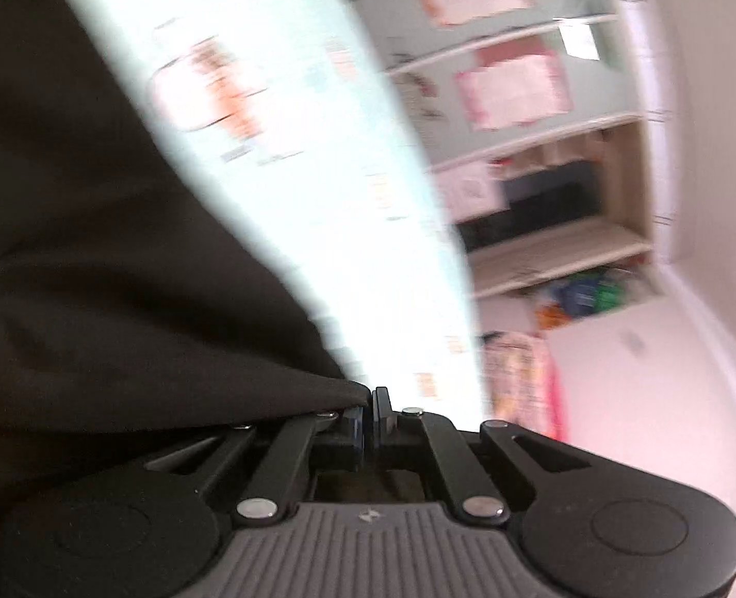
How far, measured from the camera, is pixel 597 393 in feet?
6.91

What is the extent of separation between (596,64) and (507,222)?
2.10 metres

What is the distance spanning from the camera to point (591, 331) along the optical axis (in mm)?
2490

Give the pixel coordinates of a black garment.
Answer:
(118, 263)

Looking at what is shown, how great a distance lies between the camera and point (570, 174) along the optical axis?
323.2 cm

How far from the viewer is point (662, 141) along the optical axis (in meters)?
1.93

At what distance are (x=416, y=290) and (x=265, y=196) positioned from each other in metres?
0.49

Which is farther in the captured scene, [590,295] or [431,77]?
[590,295]

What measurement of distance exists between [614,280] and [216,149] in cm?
318.5

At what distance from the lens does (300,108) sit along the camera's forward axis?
0.45 metres

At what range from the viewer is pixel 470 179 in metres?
2.38

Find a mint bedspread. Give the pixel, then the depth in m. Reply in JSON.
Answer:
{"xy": [324, 186], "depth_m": 0.452}

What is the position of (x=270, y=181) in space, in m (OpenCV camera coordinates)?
(-0.088, -0.107, 0.329)

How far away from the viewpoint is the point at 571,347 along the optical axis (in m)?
2.47

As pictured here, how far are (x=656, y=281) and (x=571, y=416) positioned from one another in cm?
143.6

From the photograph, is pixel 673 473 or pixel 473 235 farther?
pixel 473 235

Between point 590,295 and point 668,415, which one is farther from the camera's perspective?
point 590,295

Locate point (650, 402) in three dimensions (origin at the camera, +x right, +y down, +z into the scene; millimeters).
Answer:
(1768, 637, 1851)

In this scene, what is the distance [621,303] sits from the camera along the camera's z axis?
2525 millimetres
